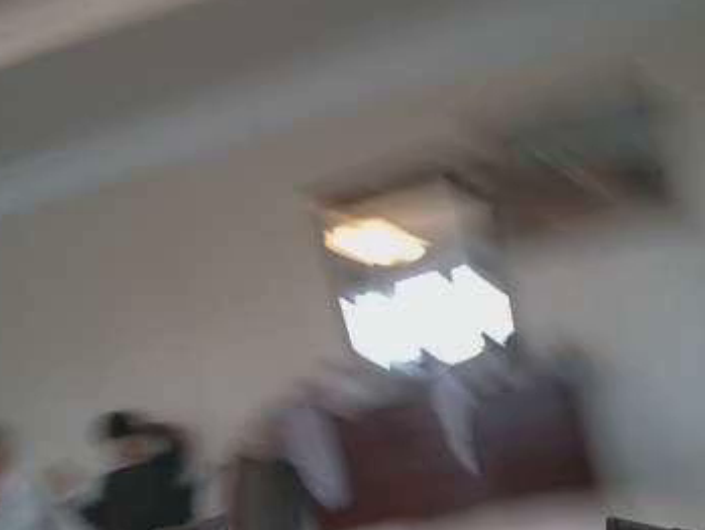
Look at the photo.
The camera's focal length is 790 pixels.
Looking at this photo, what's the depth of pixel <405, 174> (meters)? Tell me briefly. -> 3.61 meters, roughly.
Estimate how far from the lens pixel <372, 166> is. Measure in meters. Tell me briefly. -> Roughly 3.67 meters from the viewpoint.
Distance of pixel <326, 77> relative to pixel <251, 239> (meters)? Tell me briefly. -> Somewhere around 0.81 meters.
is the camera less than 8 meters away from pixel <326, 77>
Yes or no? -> yes
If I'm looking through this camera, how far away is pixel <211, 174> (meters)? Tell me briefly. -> It's about 3.85 meters away.
